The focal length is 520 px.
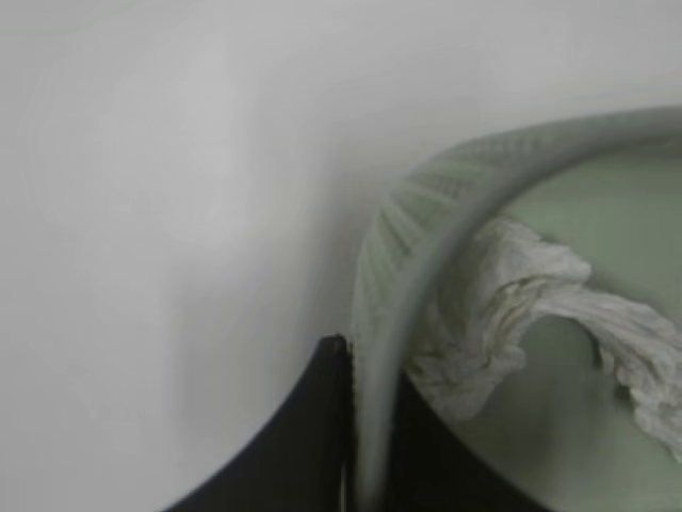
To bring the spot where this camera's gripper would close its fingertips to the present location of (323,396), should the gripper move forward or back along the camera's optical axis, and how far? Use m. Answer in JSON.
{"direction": "back", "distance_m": 0.030}

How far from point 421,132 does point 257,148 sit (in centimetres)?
6.5

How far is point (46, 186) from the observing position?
0.198 metres

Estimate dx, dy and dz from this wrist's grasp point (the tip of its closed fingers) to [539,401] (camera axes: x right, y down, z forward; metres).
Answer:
(0.063, 0.022, 0.054)

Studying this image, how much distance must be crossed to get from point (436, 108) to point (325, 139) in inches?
1.78

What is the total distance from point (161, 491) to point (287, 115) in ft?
0.545

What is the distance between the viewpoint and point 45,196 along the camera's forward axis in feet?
0.651

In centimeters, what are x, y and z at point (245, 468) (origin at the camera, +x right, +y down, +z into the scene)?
(-1.3, 3.1, 7.0)

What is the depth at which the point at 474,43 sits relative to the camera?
20.4 centimetres

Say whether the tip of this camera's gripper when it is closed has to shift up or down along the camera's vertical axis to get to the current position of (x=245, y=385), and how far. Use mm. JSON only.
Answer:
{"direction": "down", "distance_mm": 30}

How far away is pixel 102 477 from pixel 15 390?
0.051 metres

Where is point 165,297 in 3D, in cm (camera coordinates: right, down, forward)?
(-7.0, 2.3, 21.0)

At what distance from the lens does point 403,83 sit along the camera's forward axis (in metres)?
0.204

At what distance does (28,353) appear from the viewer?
209mm

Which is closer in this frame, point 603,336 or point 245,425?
point 603,336

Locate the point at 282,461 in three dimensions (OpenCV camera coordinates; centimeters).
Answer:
(-0.8, 3.0, 7.2)

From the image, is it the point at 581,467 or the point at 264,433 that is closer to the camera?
the point at 264,433

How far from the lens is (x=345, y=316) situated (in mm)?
217

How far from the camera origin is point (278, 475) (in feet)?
0.225

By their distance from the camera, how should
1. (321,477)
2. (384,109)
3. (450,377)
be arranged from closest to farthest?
(321,477) → (450,377) → (384,109)

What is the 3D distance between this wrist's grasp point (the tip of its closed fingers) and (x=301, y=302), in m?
0.098

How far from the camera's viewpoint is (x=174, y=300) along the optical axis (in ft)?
0.691

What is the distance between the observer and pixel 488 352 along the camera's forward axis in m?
0.168

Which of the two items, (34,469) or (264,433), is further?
(34,469)

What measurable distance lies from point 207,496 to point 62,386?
7.10 inches

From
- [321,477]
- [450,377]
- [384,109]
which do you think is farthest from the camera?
[384,109]

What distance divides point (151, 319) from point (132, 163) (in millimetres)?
62
